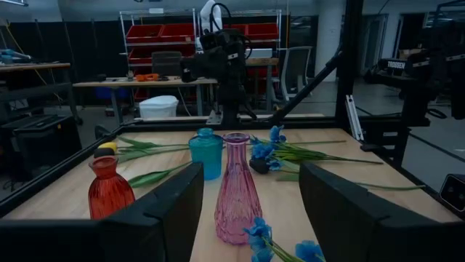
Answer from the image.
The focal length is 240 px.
With x counting up from the image's left edge, would assigning the red vase at (110,190)'s x to the pink vase at (237,204) by mistake give an x that is too large or too small?
=> Too small.
Suppose the image is a map with north at the bottom. Is the red vase at (110,190) north of the blue vase at (205,144)?
=> Yes.
Suppose a detector swapped the horizontal pixel positions of the red vase at (110,190) and the pink vase at (237,204), with x growing rightward. Would the x-value it gives the pink vase at (237,204) be too small or too large?
=> Too small.
